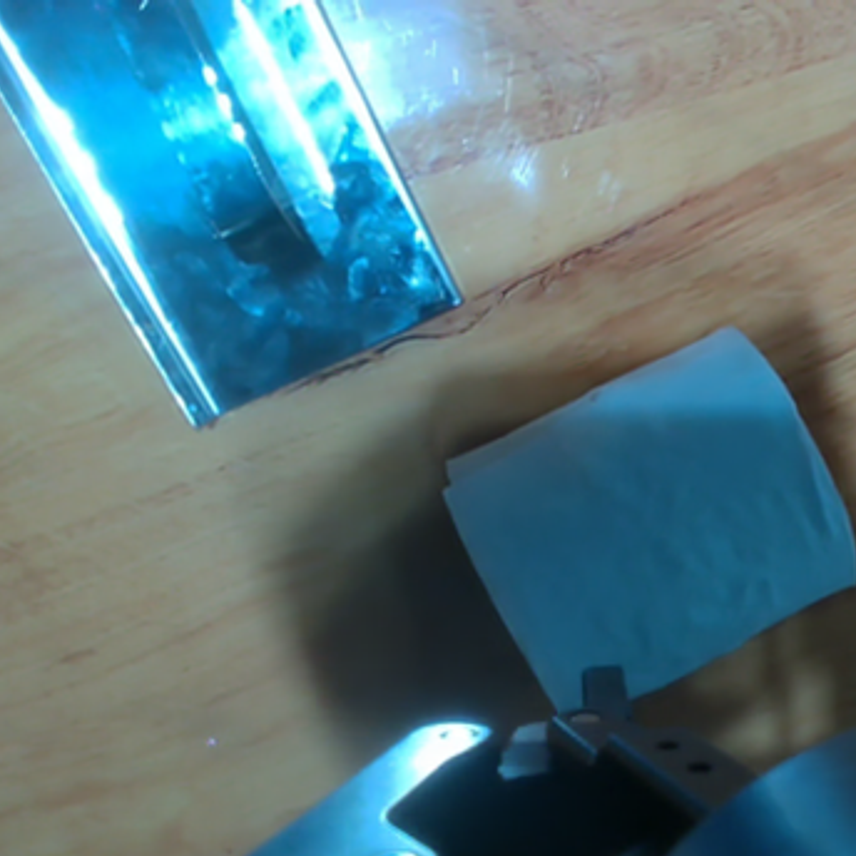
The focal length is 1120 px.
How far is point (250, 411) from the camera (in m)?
0.398
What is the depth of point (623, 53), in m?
0.392
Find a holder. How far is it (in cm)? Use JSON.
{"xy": [210, 202], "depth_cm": 37.5}
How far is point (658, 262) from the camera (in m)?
0.409
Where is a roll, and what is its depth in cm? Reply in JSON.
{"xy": [650, 548], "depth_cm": 33.6}
